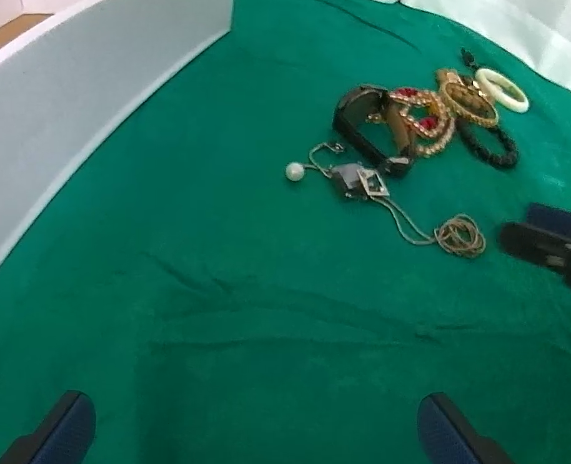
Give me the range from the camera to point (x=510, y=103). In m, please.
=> Approximately 0.389 m.
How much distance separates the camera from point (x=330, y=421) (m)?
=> Approximately 0.154 m.
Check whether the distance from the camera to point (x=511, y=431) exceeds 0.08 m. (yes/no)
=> Yes.
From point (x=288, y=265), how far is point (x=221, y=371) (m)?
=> Approximately 0.066 m.
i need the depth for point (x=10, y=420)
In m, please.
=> Approximately 0.124 m.
